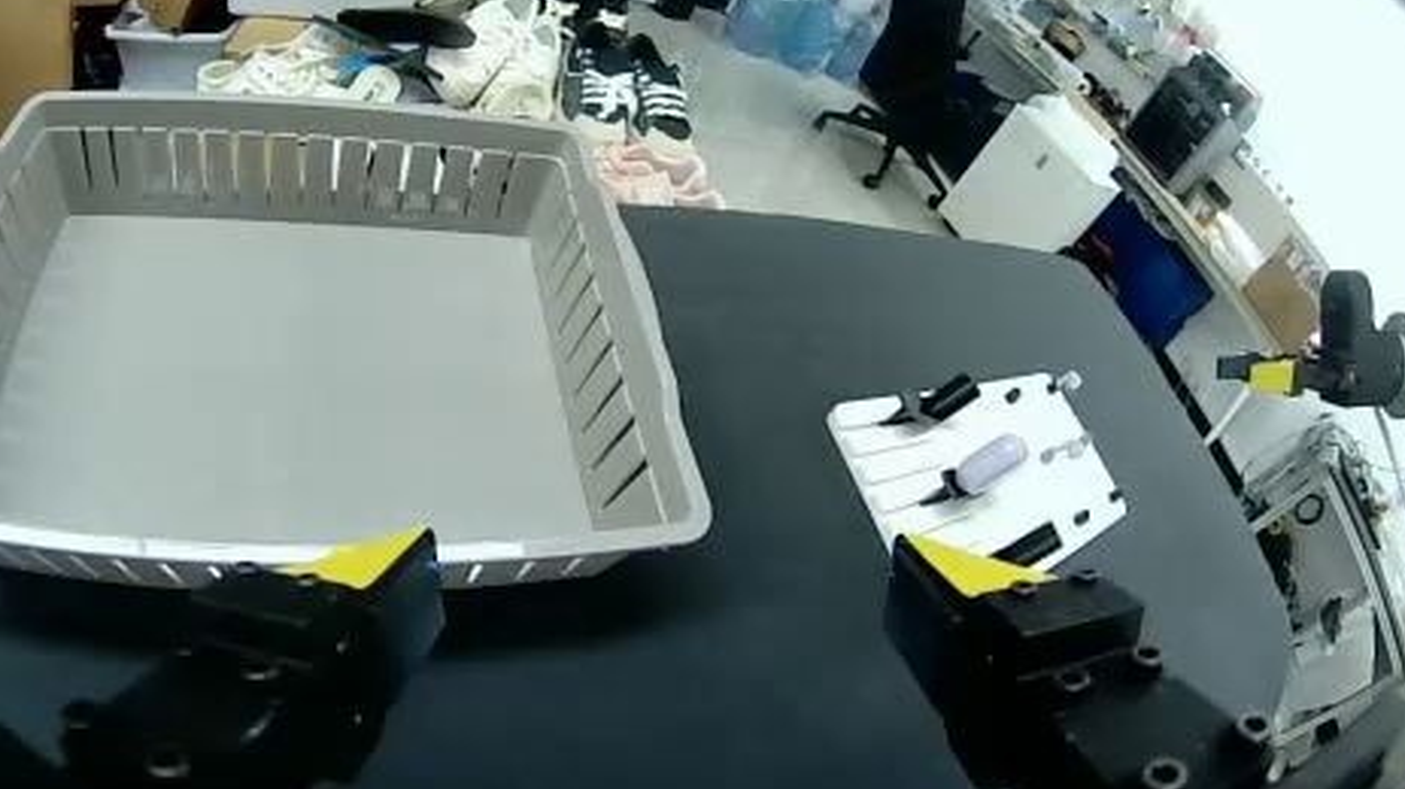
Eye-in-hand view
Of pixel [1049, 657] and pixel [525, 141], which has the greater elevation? pixel [1049, 657]
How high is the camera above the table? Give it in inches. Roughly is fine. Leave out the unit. 11
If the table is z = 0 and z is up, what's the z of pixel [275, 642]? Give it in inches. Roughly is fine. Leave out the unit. 7
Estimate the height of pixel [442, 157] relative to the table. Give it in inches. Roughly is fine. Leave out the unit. 2
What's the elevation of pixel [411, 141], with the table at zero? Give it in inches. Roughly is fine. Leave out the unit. 2
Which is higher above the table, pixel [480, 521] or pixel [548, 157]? pixel [548, 157]
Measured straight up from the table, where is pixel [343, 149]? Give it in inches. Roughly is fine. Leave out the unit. 2
